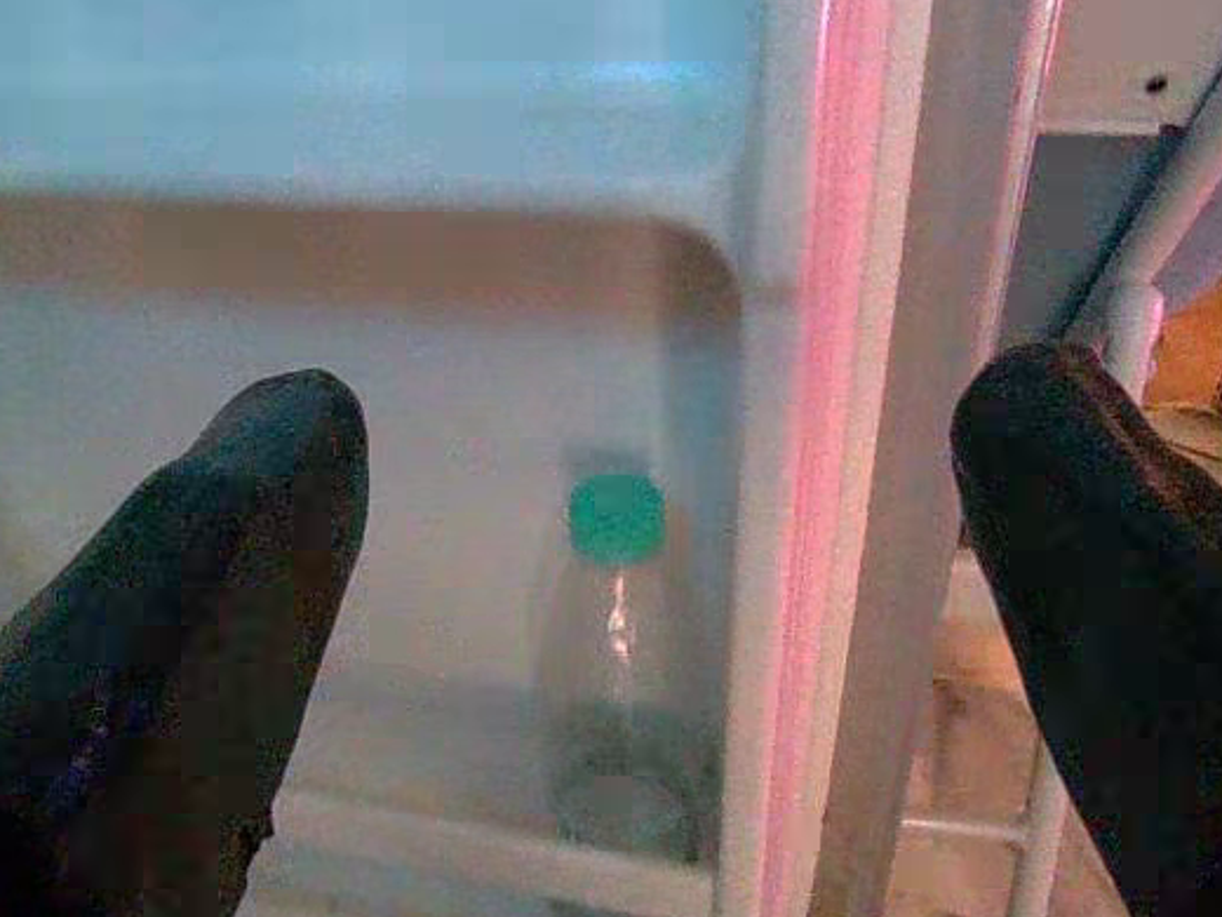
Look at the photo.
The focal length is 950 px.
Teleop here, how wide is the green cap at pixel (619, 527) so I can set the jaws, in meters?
0.027 m
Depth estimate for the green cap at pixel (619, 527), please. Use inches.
10.6 in
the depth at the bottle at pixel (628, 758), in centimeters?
32.4 cm
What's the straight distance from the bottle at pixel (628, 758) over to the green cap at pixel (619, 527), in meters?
0.104 m
